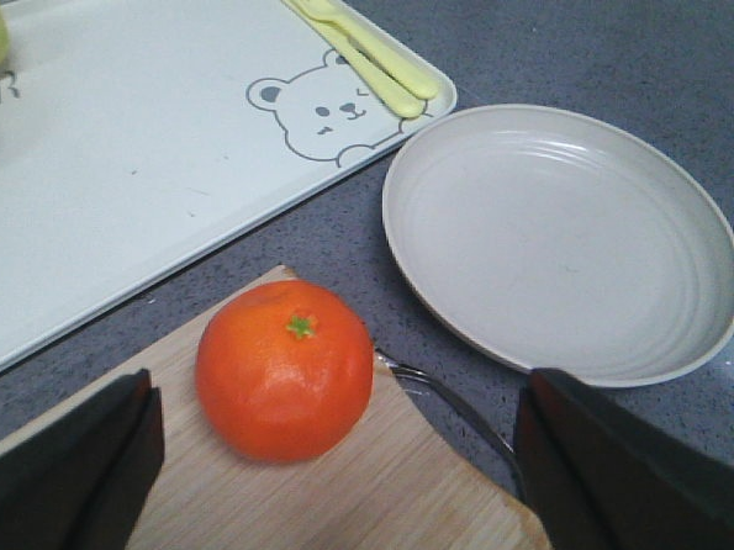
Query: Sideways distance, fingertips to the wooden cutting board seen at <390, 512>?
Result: The lateral offset of the wooden cutting board seen at <390, 512> from the gripper fingertips is 22 millimeters right.
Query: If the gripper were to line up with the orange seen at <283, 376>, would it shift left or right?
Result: In this image, the orange seen at <283, 376> sits on the gripper's left.
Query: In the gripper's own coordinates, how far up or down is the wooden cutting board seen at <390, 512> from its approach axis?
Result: The TCP, moving up or down in the tool frame to center on the wooden cutting board seen at <390, 512>, needs to go 104 millimeters down.
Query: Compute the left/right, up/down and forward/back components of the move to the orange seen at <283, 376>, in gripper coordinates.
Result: In gripper coordinates, the offset from the fingertips to the orange seen at <283, 376> is 19 millimeters left, 41 millimeters down and 96 millimeters forward.
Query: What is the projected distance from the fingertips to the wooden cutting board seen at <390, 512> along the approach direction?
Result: Only counting the approach direction, the wooden cutting board seen at <390, 512> is forward of the fingertip plane by 97 millimeters.
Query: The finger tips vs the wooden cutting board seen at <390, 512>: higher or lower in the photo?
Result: In the photo, the finger tips appear higher than the wooden cutting board seen at <390, 512>.
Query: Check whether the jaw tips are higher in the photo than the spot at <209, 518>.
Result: Yes.
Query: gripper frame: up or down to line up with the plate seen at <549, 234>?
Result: For pointing at the plate seen at <549, 234>, the required vertical shift in the tool frame is down.
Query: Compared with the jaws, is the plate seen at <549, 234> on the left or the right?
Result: In the photo, the plate seen at <549, 234> is found to the right of the gripper.
